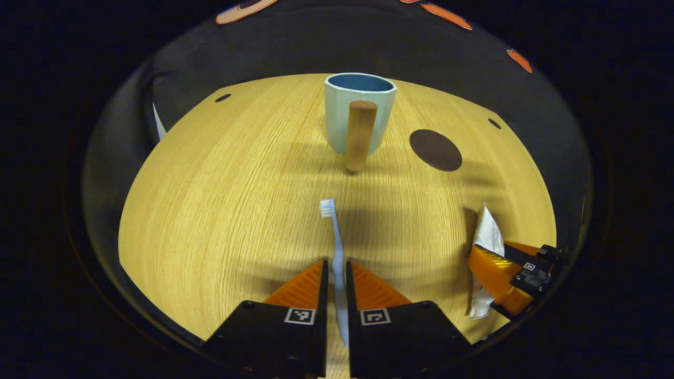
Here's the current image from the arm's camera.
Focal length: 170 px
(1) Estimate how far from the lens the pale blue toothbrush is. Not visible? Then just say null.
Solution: 5.9 in.
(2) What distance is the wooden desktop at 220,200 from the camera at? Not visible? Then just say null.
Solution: 7.2 in.
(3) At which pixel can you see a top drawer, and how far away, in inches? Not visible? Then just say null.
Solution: null
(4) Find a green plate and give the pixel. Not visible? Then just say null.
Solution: null
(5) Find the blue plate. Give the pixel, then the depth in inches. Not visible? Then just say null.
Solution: null
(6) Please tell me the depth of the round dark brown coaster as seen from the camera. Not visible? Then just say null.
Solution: 8.9 in.
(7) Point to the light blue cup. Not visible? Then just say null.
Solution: 359,110
